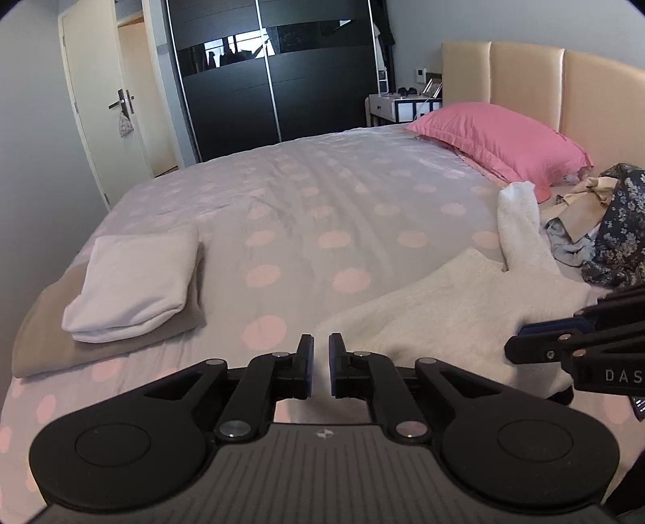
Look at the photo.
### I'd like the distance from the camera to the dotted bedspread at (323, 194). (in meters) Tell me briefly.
The depth of the dotted bedspread at (323, 194) is 0.83 metres.

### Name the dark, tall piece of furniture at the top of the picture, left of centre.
A sliding-door wardrobe

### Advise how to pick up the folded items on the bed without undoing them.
Support the stack from underneath

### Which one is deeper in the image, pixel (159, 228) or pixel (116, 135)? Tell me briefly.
From the camera's viewpoint, the farther of pixel (116, 135) and pixel (159, 228) is pixel (116, 135).

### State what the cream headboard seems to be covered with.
It seems to be covered in smooth leather or imitation leather.

